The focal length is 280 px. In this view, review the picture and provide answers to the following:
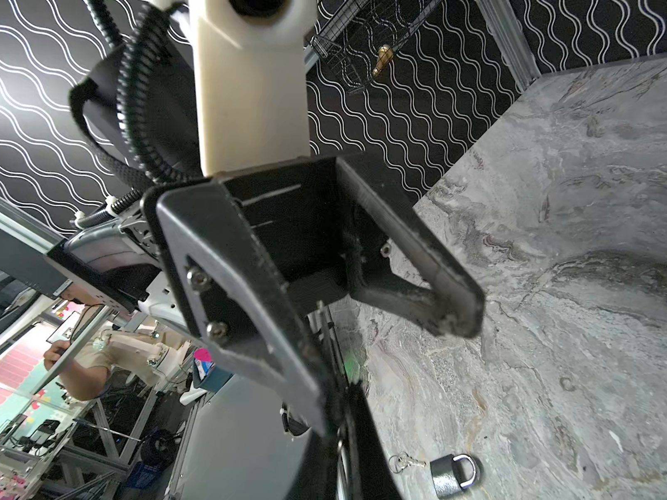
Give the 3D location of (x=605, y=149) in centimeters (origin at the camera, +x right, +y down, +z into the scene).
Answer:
(40.1, -13.9, 39.5)

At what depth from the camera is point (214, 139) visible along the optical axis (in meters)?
0.113

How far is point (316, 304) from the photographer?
139 millimetres

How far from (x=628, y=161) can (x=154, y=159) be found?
1.763 ft

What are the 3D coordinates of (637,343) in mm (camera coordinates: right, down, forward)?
(288, 82, 257)

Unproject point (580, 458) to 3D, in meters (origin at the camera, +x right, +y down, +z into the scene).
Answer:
(0.218, 0.171, 0.243)

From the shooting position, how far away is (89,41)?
504 millimetres

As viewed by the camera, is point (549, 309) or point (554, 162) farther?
point (554, 162)

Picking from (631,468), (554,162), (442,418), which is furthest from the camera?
(554,162)

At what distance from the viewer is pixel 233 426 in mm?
674

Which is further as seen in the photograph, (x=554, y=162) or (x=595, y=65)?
(x=595, y=65)

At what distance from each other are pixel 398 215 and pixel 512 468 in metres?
0.317

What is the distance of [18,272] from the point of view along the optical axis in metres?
0.614

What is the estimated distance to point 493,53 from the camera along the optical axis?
0.656 metres

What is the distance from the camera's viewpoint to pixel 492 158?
57.1 cm

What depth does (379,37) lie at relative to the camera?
59.6cm

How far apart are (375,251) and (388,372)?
1.229 feet

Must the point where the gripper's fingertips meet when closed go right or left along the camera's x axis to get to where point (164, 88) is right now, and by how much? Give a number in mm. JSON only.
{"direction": "left", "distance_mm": 91}

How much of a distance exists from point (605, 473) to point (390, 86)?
0.678 m

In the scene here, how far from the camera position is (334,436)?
6.9cm

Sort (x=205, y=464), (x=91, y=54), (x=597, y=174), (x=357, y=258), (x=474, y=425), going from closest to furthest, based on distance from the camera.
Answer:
(x=357, y=258) → (x=474, y=425) → (x=597, y=174) → (x=91, y=54) → (x=205, y=464)

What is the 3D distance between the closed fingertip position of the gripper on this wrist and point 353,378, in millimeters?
432

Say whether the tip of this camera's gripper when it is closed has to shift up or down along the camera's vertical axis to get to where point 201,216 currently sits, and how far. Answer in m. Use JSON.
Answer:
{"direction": "up", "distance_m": 0.058}

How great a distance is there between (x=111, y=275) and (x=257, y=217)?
0.360 m

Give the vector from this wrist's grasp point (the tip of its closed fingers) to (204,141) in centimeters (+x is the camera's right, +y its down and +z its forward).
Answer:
(-5.4, -8.9, 1.8)

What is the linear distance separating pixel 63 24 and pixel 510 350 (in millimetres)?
849

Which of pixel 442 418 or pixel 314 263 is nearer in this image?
pixel 314 263
